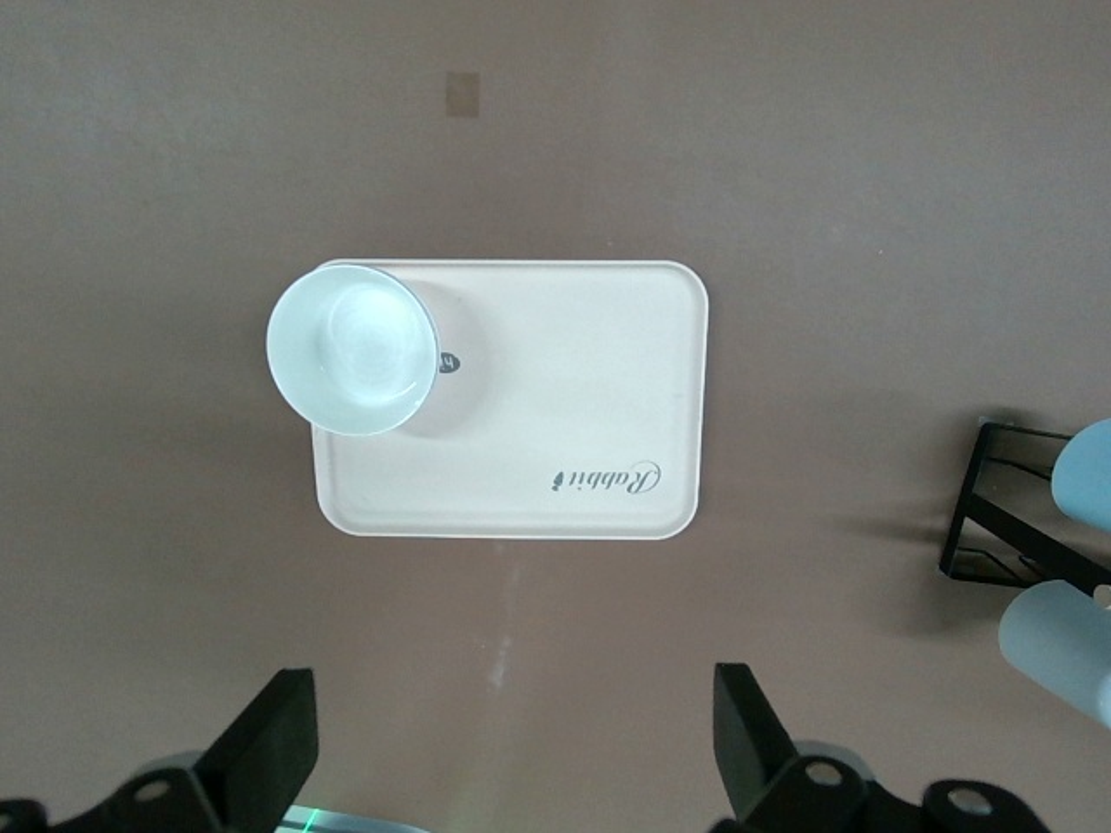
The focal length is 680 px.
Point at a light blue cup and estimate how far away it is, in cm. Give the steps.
Pixel: (1082, 469)
Opposite edges: (1081, 432), (1081, 521)
Size in the image = 521 - 432 = 89 px
Physical size ≈ 5.9 cm
Depth = focal length * physical size / size in the image = 680 * 5.9 / 89 = 45.1 cm
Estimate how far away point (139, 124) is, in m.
0.481
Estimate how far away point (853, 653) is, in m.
0.573
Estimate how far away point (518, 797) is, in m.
0.615
